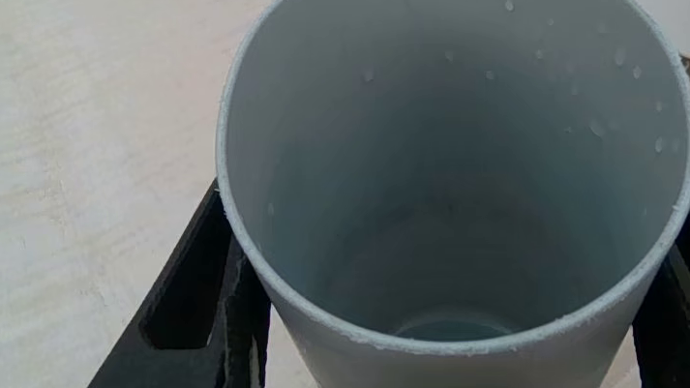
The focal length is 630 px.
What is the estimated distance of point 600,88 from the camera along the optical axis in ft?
0.333

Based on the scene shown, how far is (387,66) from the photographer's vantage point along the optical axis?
0.118 meters

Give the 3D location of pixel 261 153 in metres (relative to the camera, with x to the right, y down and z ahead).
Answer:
(-0.013, -0.007, 0.102)

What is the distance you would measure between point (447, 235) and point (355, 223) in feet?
0.090

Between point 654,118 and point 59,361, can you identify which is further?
point 59,361

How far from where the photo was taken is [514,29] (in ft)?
0.358

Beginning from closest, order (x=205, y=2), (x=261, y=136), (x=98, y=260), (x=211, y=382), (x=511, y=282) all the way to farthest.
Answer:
1. (x=211, y=382)
2. (x=261, y=136)
3. (x=511, y=282)
4. (x=98, y=260)
5. (x=205, y=2)

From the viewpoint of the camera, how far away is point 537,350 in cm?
6.9

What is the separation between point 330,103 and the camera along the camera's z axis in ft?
0.383

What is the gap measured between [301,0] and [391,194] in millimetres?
54

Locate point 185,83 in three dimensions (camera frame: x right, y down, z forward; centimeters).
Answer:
(-7.0, -4.9, 28.5)

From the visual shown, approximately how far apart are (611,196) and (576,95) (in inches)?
0.75

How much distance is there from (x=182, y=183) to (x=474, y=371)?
18.7cm

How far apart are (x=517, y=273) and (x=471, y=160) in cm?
3.6

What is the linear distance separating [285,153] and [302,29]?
0.021 meters

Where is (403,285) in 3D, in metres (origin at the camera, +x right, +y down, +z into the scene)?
(0.016, 0.024, 0.166)

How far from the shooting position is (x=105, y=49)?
1.011 feet

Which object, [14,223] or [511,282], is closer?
[511,282]

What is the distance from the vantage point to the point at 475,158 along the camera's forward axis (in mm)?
135

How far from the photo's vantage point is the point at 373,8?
0.110m

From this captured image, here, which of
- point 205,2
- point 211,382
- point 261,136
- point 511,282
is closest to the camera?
point 211,382

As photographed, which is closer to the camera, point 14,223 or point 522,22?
point 522,22

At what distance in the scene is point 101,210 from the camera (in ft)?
0.767
